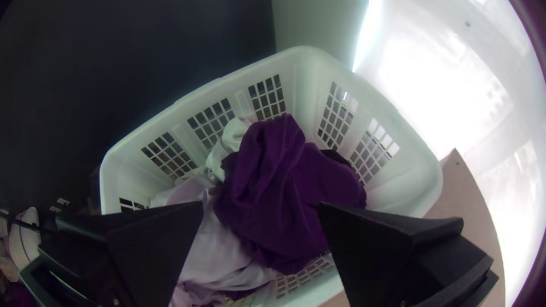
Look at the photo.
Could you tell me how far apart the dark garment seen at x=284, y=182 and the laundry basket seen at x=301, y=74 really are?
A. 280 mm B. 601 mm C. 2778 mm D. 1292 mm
A
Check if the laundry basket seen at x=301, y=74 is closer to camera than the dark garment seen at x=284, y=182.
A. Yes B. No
B
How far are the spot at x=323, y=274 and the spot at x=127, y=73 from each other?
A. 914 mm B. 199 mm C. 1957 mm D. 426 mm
A
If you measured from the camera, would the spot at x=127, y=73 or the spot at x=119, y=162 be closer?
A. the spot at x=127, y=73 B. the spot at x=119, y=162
B
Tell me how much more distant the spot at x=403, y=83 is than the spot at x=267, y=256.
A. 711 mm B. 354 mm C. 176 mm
C
